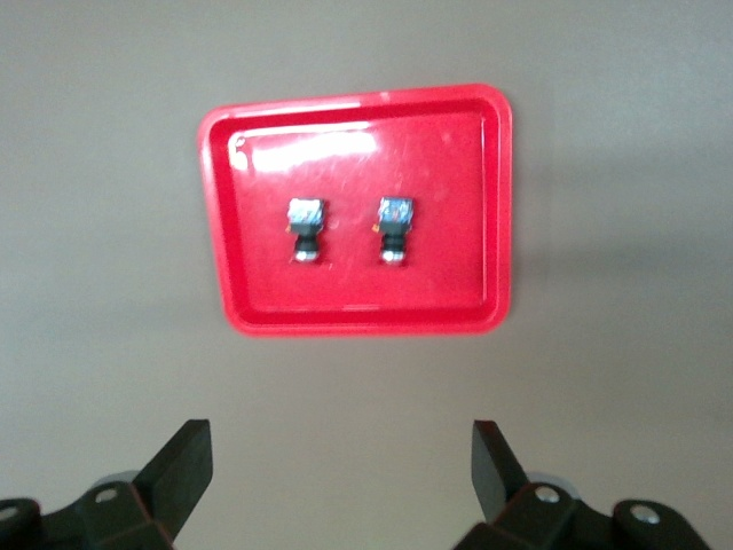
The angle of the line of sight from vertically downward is 16°.
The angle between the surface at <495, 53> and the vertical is 90°.
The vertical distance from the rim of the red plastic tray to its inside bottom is 2.7 cm.
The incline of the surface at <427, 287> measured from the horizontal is 1°.
